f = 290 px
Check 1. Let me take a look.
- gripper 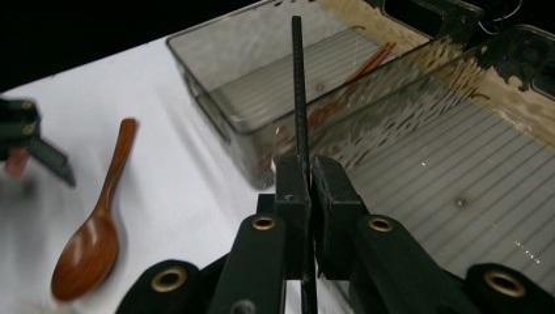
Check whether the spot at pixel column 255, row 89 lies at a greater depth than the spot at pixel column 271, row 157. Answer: Yes
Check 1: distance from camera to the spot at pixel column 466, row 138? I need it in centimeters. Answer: 26.5
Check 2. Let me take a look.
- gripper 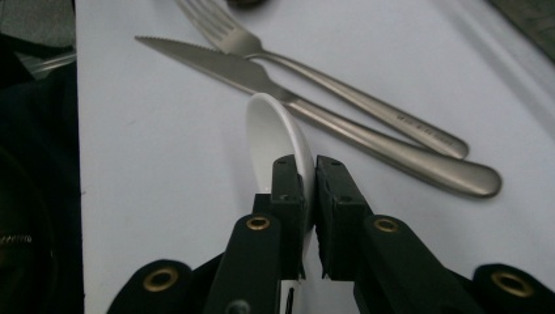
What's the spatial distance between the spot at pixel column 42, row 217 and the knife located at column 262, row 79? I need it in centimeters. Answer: 18.5
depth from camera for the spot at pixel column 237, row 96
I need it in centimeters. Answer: 16.8
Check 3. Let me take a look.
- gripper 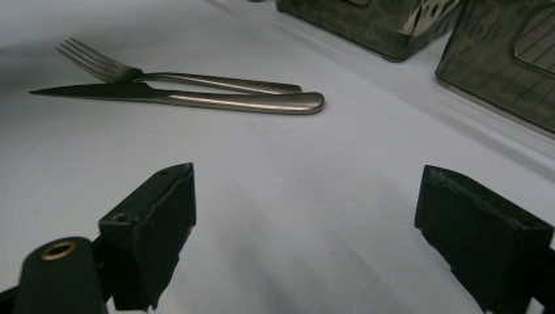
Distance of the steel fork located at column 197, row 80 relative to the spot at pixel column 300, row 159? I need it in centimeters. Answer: 10.8
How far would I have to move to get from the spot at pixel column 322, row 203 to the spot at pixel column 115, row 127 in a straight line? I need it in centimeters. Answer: 14.8
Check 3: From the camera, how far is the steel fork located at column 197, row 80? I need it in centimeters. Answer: 21.5
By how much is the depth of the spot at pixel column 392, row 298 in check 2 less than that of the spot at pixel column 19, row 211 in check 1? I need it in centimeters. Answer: 20.4
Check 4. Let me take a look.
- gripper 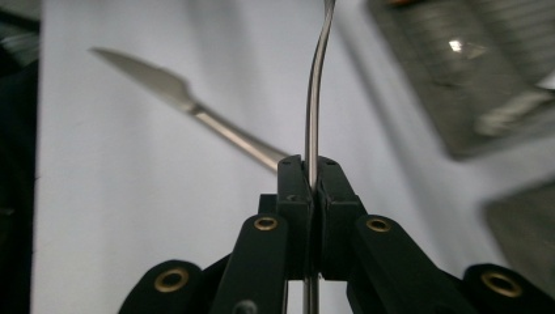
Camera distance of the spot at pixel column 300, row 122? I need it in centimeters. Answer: 19.5
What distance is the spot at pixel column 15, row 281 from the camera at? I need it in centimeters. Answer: 23.4
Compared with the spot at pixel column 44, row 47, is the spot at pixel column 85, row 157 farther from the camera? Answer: No
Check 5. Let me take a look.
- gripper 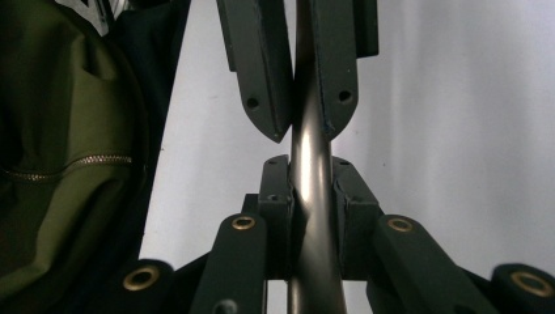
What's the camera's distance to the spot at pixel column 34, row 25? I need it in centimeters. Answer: 22.6
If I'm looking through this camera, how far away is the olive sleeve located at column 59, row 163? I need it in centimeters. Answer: 22.7
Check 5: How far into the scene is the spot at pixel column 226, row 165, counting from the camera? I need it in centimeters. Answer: 16.3
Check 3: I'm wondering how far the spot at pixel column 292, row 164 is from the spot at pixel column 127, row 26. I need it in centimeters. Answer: 25.6
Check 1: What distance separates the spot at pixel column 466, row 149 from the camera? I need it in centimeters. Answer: 25.7
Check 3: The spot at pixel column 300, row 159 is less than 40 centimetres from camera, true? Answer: Yes
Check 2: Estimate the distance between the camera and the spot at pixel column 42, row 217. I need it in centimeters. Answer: 20.1
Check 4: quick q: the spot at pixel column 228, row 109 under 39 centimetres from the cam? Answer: Yes
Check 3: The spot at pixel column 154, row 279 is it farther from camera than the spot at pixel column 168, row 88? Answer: No
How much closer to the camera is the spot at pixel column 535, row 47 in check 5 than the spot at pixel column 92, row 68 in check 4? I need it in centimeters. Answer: 8.5
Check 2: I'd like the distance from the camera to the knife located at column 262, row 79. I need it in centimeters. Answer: 16.8
